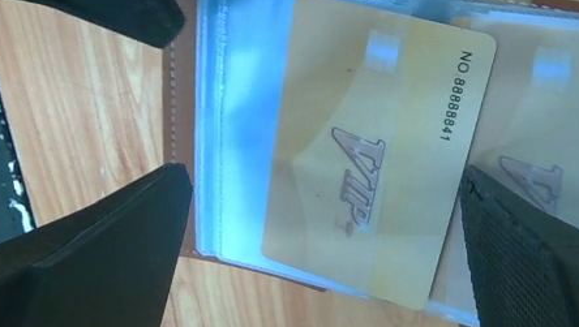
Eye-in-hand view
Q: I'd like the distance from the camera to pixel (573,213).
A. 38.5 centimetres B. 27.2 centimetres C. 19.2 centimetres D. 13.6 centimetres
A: D
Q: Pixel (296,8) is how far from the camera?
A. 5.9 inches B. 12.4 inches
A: A
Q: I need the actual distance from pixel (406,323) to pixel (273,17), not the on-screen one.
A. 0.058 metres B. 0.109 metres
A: B
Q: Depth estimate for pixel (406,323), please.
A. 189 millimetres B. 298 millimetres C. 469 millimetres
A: A
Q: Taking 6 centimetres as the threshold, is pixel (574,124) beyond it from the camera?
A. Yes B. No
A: A
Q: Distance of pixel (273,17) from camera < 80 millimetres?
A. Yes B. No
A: B
